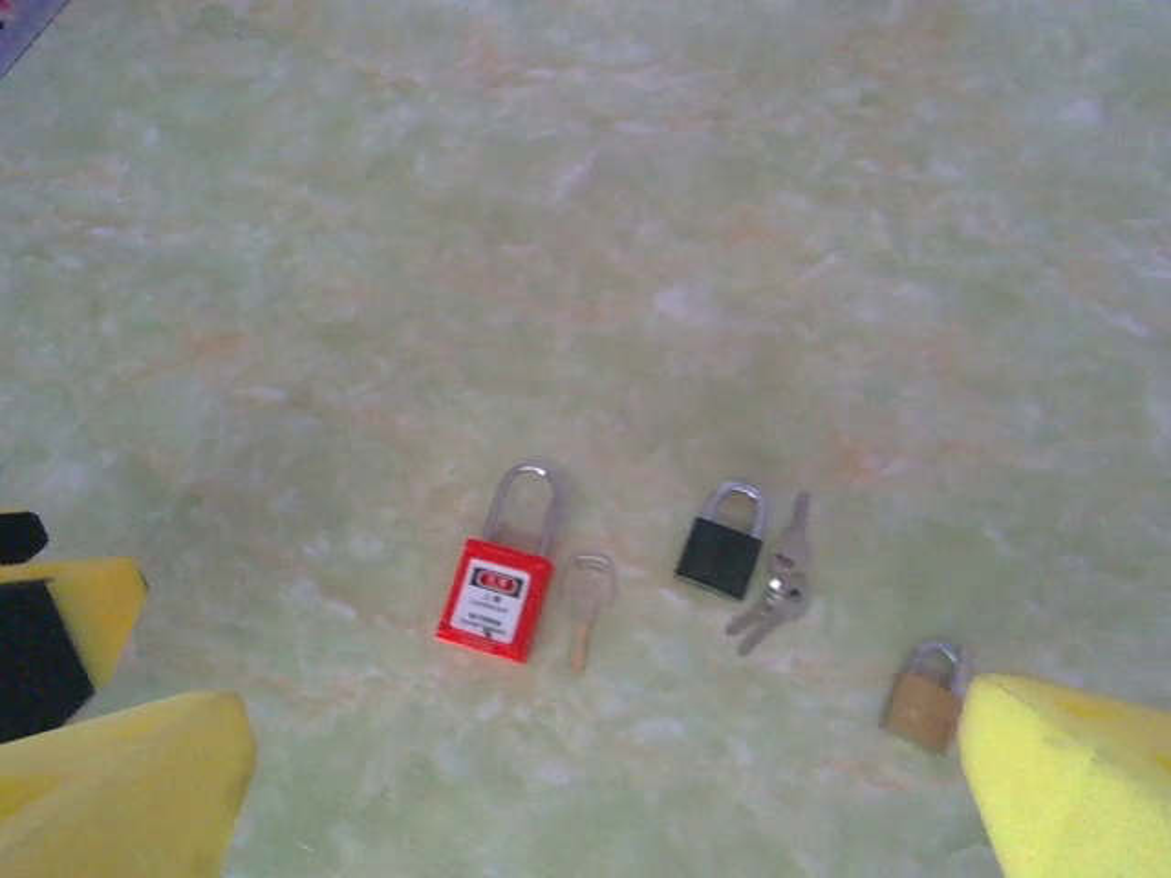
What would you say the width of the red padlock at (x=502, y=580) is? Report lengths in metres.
0.040 m
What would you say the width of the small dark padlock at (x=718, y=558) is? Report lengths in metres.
0.030 m
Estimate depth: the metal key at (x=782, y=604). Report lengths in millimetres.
310 mm
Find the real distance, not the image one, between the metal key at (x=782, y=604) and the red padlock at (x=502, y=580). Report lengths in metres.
0.122 m
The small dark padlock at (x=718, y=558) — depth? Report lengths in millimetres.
309 mm
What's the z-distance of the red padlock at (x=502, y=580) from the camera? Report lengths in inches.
12.1 in
